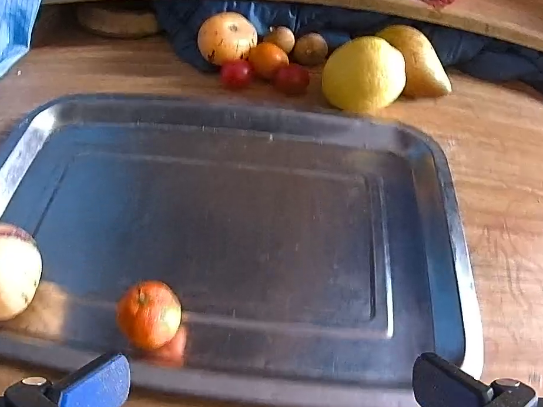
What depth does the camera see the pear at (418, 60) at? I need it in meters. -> The camera is 0.304 m from the pear at (418, 60).
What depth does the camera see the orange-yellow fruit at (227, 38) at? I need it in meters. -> The camera is 0.310 m from the orange-yellow fruit at (227, 38).
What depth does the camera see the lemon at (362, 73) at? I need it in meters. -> The camera is 0.280 m from the lemon at (362, 73).
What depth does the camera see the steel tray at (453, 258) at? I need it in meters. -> The camera is 0.227 m from the steel tray at (453, 258).
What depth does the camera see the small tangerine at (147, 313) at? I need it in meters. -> The camera is 0.190 m from the small tangerine at (147, 313).
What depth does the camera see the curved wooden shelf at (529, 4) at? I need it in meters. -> The camera is 0.350 m from the curved wooden shelf at (529, 4).
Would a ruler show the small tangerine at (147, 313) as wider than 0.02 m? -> Yes
